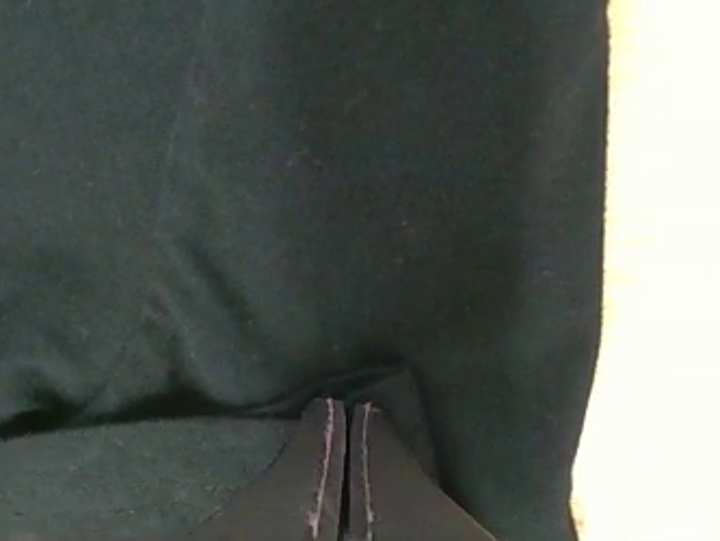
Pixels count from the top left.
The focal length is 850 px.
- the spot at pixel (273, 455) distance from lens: 6.0 inches.
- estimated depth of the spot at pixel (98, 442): 6.2 inches.
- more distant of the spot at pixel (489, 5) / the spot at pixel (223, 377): The spot at pixel (223, 377).
